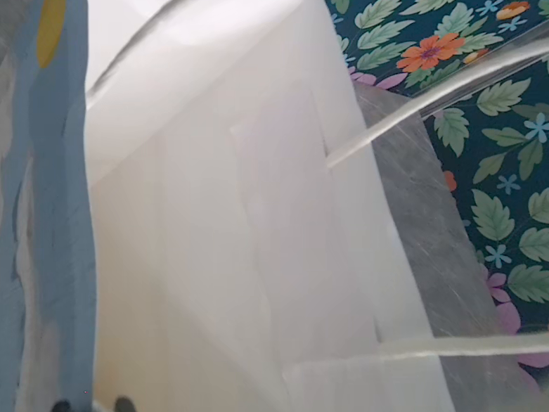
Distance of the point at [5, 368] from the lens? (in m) 0.131 m
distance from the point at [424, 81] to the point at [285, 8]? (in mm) 748 mm
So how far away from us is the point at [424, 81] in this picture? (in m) 0.905 m
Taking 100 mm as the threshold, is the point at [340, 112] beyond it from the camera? yes
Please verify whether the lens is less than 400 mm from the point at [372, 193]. yes
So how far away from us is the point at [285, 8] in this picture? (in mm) 202 mm
